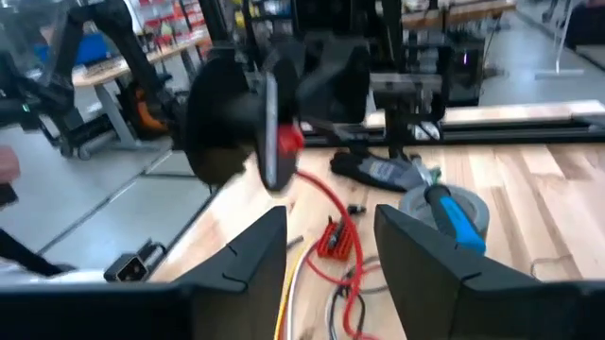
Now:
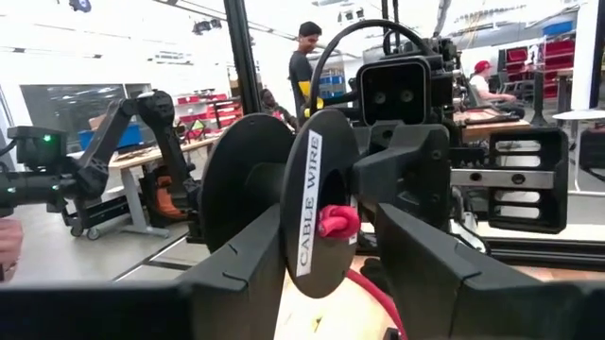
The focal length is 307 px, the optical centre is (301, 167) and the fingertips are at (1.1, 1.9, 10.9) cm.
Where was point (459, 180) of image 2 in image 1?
[378, 88]
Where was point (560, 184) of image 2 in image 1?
[444, 87]
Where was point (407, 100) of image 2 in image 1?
[336, 10]
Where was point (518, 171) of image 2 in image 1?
[423, 76]
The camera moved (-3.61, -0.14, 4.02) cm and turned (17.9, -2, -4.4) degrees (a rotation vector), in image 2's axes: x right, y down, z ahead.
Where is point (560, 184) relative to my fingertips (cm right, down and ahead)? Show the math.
In image 1: (444, 87)
Lens distortion: small
Without the rotation = (444, 87) rotated by (-17.9, 2, 4.4) degrees = (455, 196)
Parallax in x = 455 − 560 = -105 px
Pixels from centre = 455 − 301 = 154 px
Depth = (focal length × move right − pixels from centre × move ahead) ÷ parallax = (307 × (-3.61) − 154 × 4.02) ÷ (-105) = (-1108.27 − 619.08) ÷ (-105) = -1727.35 ÷ (-105) = 16.5 cm
Right of the camera ≈ 14.1 cm
Down from the camera ≈ 0.9 cm
Offset = (right, down, depth) − fingertips = (14.1, 0.9, 16.5) − (1.1, 1.9, 10.9) = (13.0, -1.0, 5.6) cm
Would the fingertips close on that exact spot? no
